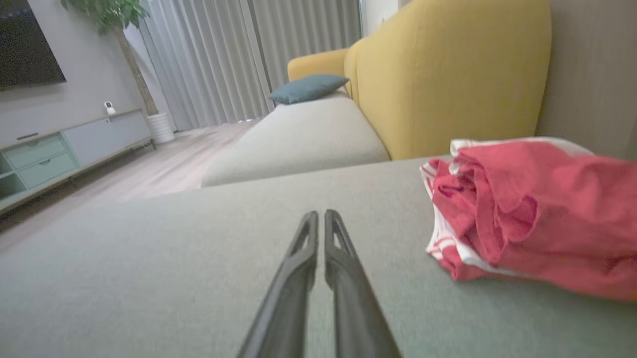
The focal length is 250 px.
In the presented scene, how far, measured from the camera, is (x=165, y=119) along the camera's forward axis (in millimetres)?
3166

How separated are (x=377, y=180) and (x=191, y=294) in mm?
288

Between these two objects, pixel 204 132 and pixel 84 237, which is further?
pixel 204 132

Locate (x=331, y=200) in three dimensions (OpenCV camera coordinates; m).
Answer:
(0.018, 0.002, 0.346)

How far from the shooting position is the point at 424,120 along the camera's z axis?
0.544 meters

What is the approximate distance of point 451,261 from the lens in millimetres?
202

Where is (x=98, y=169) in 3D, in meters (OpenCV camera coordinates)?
(-2.372, -0.318, 2.569)

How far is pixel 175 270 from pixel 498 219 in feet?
1.035

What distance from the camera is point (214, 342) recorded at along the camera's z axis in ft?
0.641

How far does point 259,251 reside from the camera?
0.275m

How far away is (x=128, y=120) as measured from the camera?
2.554 meters

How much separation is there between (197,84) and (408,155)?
393.8cm

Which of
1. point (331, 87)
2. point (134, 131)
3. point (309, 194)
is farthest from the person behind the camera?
point (134, 131)

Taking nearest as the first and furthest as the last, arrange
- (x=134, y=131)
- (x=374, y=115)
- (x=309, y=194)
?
(x=309, y=194)
(x=374, y=115)
(x=134, y=131)

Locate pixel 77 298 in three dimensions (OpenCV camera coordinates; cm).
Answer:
(-27.2, 11.3, 26.4)

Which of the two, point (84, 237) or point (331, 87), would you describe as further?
point (331, 87)

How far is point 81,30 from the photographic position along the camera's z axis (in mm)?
2404

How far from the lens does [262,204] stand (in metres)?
0.374

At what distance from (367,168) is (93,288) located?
16.59 inches

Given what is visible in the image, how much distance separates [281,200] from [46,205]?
251.3cm

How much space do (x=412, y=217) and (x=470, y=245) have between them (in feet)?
0.276

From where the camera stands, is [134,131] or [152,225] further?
[134,131]

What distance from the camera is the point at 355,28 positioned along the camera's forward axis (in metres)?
3.197
